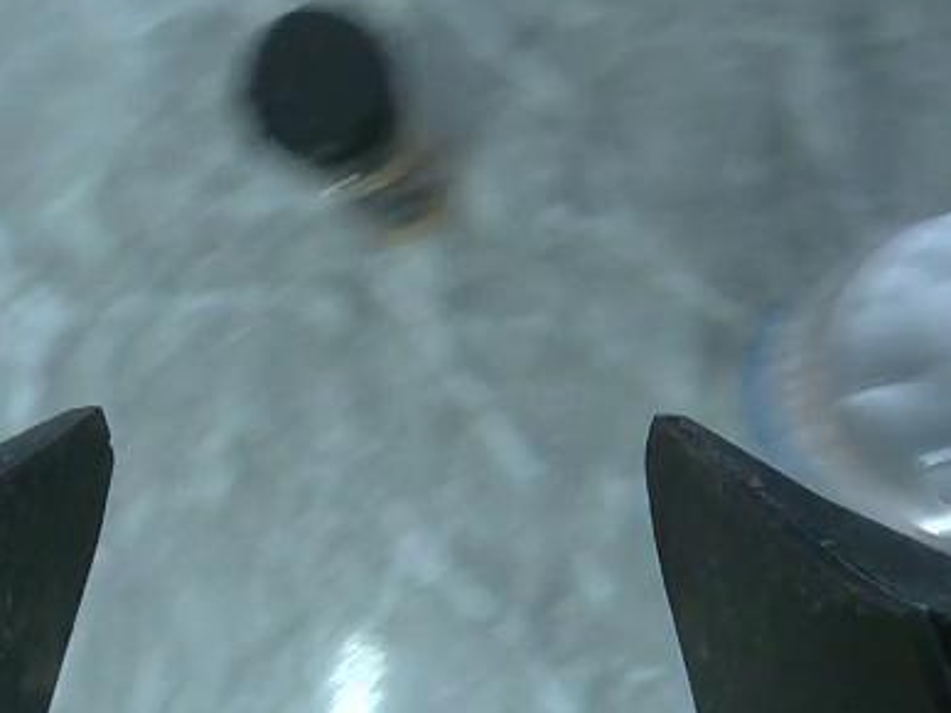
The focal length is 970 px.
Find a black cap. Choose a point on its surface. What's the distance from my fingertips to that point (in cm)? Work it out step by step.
Where the fingertips would meet: pixel (371, 442), depth ≈ 14.9 cm
Black cap: pixel (320, 87), depth ≈ 22.8 cm
Forward = object depth − fingertip depth = 22.8 − 14.9 = 7.9 cm
Right of the fingertips ≈ -1.5 cm
Down from the fingertips ≈ -7.4 cm
Total distance = √(forward² + right² + down²) = √(7.9² + (-1.5)² + (-7.4)²) = 10.9 cm
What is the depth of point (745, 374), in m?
0.305
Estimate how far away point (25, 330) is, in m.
0.351
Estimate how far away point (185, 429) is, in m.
0.336
